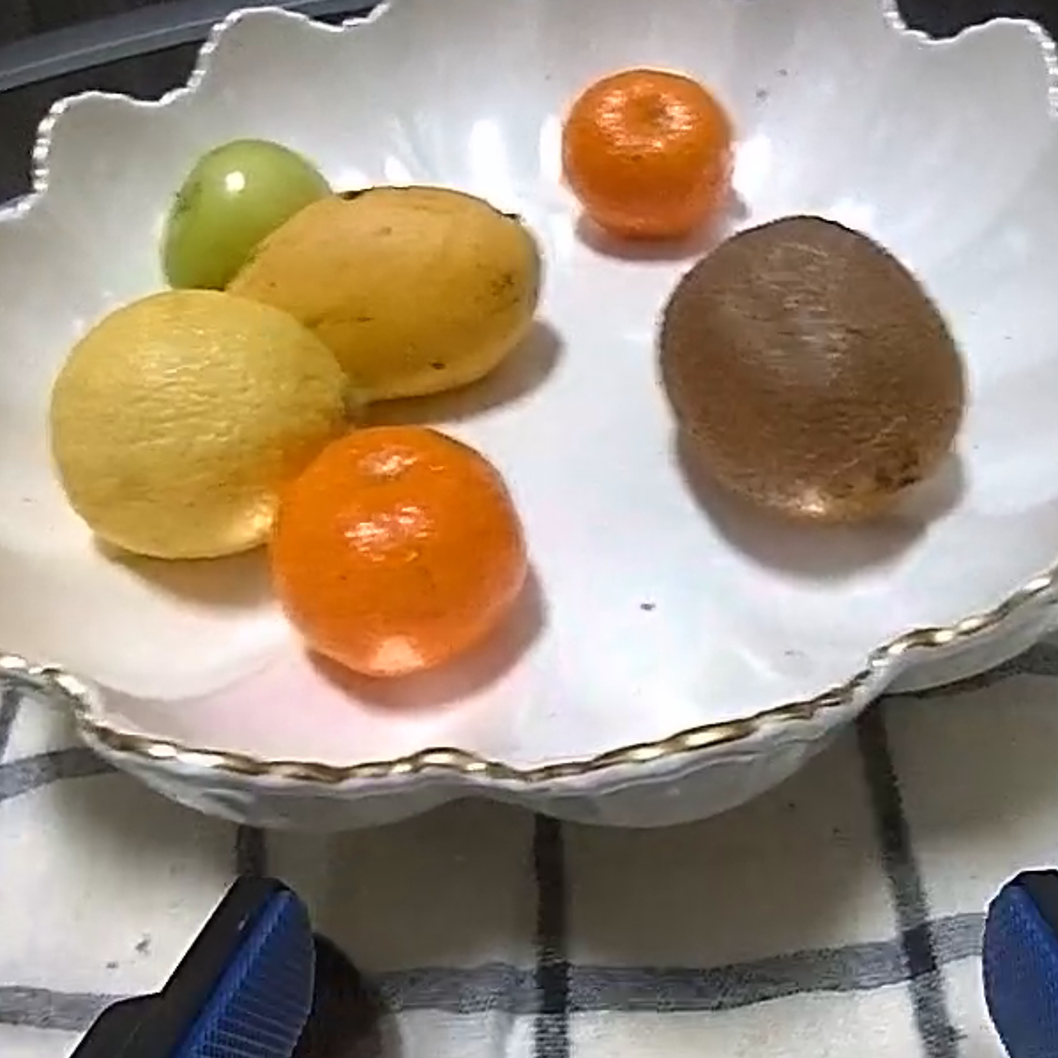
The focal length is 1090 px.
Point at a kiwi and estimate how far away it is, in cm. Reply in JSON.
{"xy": [809, 370], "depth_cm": 18.9}
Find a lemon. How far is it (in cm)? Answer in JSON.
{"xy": [191, 403], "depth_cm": 18.8}
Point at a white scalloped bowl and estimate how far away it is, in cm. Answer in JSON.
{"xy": [693, 642], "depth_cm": 20.4}
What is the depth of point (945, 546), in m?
0.204
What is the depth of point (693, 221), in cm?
28.3
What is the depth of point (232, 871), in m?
0.182
